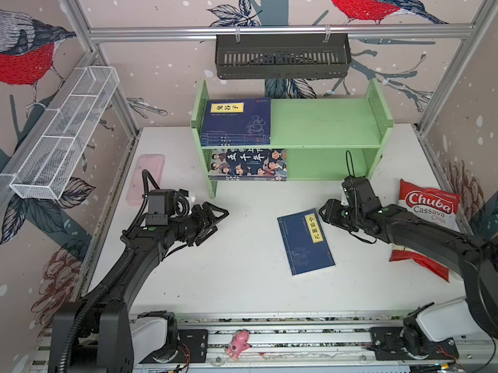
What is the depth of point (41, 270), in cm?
77.2
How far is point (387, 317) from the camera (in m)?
0.808
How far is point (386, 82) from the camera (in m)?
1.118
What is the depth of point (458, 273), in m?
0.492
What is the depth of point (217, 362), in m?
0.724
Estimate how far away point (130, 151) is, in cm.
122.1
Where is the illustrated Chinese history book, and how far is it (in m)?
(225, 164), 0.923 m
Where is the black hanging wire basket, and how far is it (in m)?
(248, 56), 1.077 m
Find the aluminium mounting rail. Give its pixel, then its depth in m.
(336, 342), 0.759 m
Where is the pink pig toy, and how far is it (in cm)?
(240, 343), 73.3 cm
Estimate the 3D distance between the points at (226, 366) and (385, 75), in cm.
102.0
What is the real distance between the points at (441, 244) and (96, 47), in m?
1.065
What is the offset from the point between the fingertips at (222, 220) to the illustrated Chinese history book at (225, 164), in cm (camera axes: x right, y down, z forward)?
-0.1, -15.5, 7.2
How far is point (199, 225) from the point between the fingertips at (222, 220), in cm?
10.5
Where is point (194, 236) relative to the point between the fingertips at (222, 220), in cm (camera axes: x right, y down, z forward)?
-5.9, 1.9, -8.9
